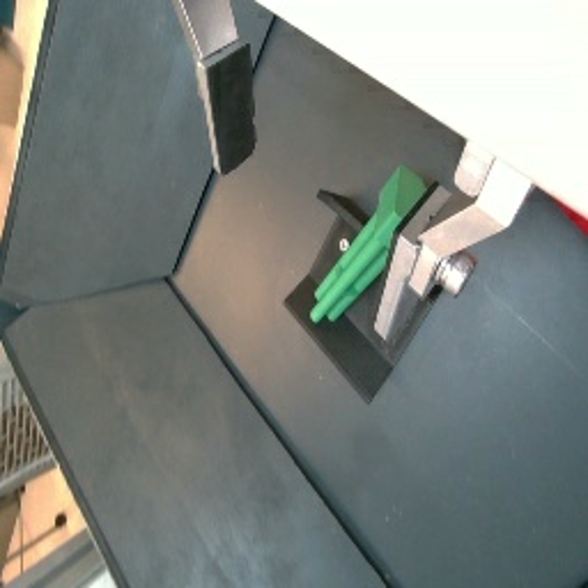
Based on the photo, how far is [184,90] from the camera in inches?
16.62

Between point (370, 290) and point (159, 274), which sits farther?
point (159, 274)

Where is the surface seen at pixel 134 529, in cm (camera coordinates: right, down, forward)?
(-17.3, 20.0, 40.2)

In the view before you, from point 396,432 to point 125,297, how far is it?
38.7 centimetres

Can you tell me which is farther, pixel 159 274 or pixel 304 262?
pixel 159 274

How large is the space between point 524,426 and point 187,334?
392mm

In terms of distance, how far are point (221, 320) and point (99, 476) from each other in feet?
0.657

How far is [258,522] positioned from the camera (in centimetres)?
40.4

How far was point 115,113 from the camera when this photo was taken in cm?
42.2

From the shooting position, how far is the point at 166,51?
40.4cm

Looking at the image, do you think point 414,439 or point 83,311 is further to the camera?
point 83,311

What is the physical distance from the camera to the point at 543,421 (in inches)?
12.23

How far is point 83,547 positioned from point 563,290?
0.945 m

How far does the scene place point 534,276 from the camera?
0.307 m

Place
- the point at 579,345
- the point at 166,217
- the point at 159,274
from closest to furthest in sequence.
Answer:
the point at 579,345
the point at 166,217
the point at 159,274

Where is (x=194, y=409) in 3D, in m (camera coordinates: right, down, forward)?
(-0.118, 0.110, 0.451)

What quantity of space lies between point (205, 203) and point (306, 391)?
0.229m

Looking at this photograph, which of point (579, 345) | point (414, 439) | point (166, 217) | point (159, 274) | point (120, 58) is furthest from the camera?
point (159, 274)

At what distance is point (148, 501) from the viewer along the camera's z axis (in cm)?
41.2

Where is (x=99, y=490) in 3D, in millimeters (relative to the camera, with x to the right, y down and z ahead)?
(-220, 173, 417)

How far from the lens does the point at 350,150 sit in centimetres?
37.8

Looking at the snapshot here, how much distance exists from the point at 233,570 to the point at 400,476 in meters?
0.197

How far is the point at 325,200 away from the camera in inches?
12.68
